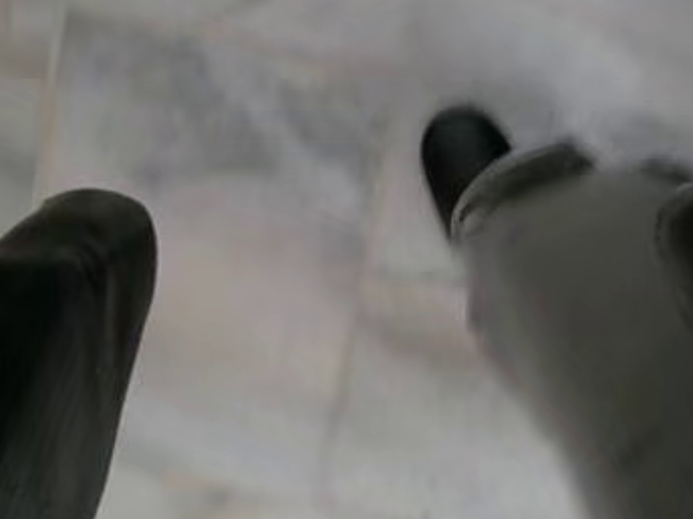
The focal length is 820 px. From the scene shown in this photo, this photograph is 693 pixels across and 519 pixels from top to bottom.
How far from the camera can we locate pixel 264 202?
2.049 feet

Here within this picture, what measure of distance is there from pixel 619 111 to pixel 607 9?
0.243 feet

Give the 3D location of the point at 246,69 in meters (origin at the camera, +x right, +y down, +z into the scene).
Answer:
(-0.074, -0.141, 0.603)

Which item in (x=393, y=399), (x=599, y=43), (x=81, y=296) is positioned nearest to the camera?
(x=81, y=296)

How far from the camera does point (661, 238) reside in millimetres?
105

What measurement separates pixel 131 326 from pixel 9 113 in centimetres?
59.4

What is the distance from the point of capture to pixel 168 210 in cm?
63.3

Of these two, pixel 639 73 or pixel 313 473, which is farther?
pixel 313 473

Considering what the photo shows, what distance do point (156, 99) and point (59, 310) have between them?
0.567 m

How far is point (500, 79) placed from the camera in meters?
0.586

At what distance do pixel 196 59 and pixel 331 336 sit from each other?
235 mm

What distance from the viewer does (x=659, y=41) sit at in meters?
0.569

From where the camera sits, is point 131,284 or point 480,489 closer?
point 131,284

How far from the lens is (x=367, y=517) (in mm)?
676

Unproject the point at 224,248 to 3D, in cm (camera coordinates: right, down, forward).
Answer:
(-9.3, -0.9, 63.6)

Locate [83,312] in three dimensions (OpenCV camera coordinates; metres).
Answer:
(-0.024, 0.005, 0.078)

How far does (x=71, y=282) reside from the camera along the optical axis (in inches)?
3.02

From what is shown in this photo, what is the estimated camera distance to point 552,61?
58.0 cm

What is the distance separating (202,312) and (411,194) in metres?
0.188

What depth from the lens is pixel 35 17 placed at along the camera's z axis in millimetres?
608

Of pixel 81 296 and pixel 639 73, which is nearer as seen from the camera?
pixel 81 296

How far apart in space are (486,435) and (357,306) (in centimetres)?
14.2

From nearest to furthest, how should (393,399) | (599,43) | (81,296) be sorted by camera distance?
1. (81,296)
2. (599,43)
3. (393,399)
